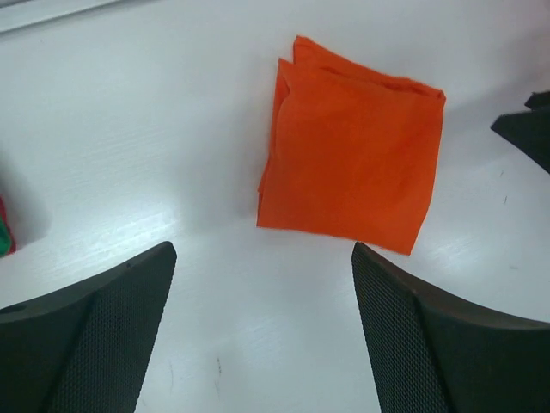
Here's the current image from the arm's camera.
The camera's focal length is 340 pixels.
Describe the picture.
A folded orange cloth lies on a pale surface, with dark gripper fingers at the bottom, a red and green object partly visible at the left edge, and a black object at the right edge.
Can you measure the folded orange t-shirt at (x=352, y=163) to the surface at (x=235, y=83) in centimetres?
15.5 centimeters
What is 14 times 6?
14 times 6 is 84.
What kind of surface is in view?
It is a smooth, whitish tabletop-like surface with a few small marks.
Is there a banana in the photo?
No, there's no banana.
